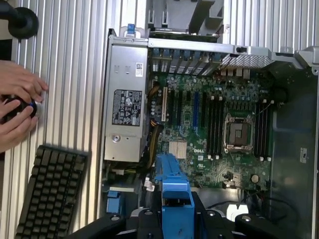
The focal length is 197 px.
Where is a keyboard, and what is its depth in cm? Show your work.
Pixel: (47, 194)
Opposite edges: (26, 189), (76, 202)
Apparent size = sqrt((76 - 26)^2 + (202 - 189)^2) = 52 px
True size: about 12.3 cm
Depth = focal length * true size / apparent size = 197 * 12.3 / 52 = 46.6 cm
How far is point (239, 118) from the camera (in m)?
0.505
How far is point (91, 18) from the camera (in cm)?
52.0
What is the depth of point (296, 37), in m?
0.540
